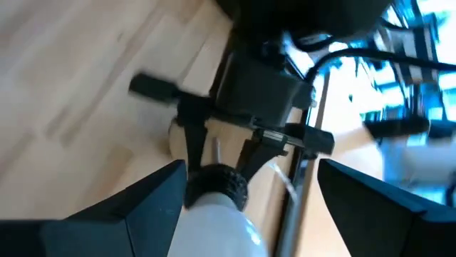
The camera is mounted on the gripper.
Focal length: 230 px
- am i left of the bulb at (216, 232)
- No
